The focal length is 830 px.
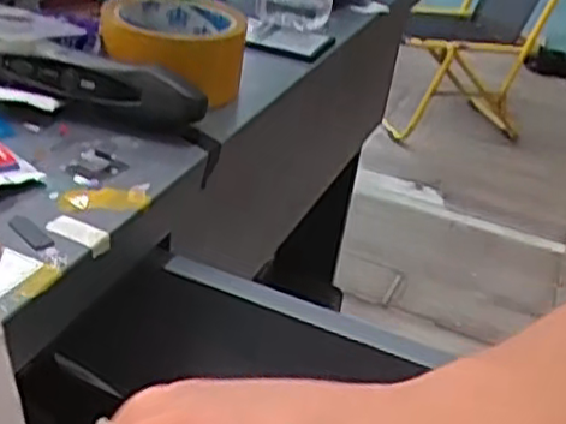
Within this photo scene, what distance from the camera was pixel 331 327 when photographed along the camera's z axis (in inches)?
17.54

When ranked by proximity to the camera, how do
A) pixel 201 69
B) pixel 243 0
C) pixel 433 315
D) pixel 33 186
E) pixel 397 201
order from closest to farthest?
pixel 33 186 → pixel 201 69 → pixel 243 0 → pixel 433 315 → pixel 397 201

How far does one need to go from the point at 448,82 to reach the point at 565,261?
97.5cm

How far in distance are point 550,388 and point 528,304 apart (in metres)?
1.59

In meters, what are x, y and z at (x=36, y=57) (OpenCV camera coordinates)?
(-0.148, -0.093, 0.494)

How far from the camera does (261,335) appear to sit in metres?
0.47

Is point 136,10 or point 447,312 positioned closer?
point 136,10

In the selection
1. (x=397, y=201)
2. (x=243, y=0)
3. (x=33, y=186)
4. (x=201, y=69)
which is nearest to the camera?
(x=33, y=186)

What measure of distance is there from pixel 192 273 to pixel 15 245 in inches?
4.67

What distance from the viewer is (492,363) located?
0.22 meters

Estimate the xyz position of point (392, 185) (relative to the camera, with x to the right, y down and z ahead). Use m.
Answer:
(0.299, -0.072, 2.303)

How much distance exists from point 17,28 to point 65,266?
0.22 metres

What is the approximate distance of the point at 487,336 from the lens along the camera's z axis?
1.66 metres

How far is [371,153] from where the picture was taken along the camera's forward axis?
100.75 inches

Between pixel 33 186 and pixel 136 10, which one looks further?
pixel 136 10

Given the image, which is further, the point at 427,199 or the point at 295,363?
the point at 427,199

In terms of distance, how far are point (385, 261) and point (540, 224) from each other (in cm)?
56.8

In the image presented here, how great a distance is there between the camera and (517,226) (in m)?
2.13

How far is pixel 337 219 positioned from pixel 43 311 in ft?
2.23

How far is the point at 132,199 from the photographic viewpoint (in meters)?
0.42

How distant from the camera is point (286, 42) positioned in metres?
0.69

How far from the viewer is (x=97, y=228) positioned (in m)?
0.40

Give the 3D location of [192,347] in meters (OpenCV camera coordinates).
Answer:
(-0.055, 0.082, 0.503)
